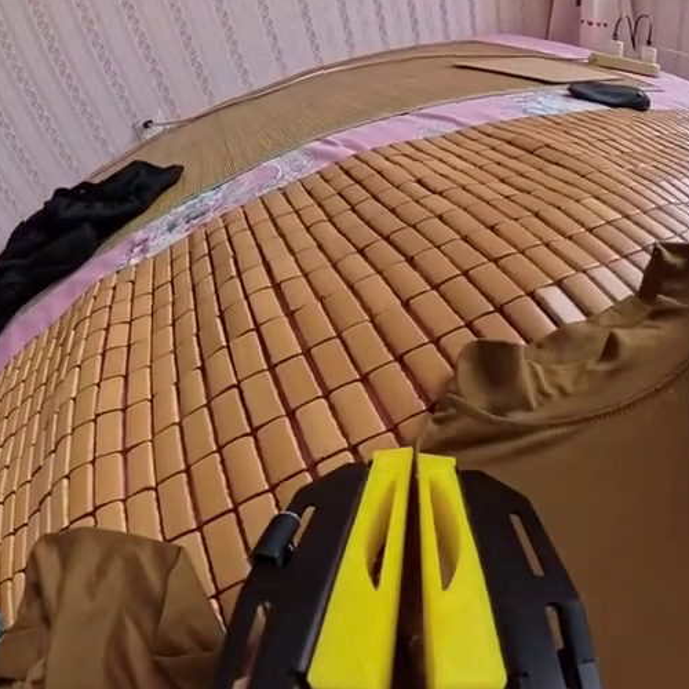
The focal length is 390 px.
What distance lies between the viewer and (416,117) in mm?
582

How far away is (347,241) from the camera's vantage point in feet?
1.159

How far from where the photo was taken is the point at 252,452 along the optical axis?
0.743 ft

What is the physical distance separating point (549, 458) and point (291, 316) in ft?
0.689

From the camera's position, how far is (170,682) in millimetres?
137

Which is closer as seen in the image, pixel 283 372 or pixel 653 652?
pixel 653 652

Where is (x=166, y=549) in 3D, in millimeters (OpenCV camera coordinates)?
(-111, 111, 197)

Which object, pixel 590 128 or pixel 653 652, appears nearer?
pixel 653 652

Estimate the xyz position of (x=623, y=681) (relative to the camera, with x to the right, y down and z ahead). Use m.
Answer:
(0.112, 0.133, 0.088)

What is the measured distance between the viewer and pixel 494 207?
0.343m

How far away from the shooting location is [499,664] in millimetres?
47

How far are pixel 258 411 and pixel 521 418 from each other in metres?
0.161

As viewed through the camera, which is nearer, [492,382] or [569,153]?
[492,382]

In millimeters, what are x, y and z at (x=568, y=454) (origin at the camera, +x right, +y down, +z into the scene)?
(112, 51, 167)

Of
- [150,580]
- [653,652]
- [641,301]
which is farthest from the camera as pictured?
[641,301]

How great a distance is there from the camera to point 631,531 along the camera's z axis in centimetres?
13.1

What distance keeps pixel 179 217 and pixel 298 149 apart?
0.664ft

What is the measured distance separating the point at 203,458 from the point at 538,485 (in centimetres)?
20.0

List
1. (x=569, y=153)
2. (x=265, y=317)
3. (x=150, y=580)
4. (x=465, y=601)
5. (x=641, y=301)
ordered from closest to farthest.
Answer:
(x=465, y=601) < (x=150, y=580) < (x=641, y=301) < (x=265, y=317) < (x=569, y=153)

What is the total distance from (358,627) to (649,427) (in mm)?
190

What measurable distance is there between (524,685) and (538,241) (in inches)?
12.39

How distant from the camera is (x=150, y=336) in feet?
1.142

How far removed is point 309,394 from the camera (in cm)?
24.4
